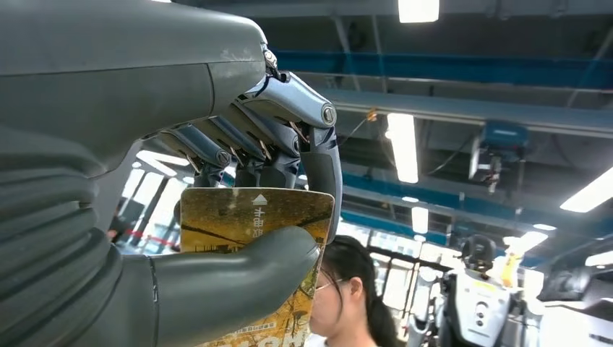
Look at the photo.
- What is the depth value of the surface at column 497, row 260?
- I'd estimate 170.2 centimeters.
